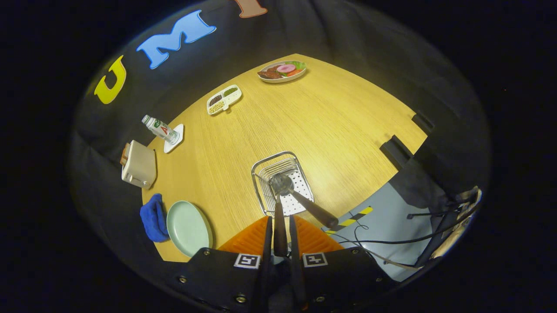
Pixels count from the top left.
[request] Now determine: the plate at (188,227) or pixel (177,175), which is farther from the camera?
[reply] Pixel (177,175)
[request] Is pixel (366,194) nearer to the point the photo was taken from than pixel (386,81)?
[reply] Yes
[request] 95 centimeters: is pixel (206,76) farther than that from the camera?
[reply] No
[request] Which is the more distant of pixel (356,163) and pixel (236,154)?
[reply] Pixel (236,154)
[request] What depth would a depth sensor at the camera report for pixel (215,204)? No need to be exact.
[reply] 32 centimeters
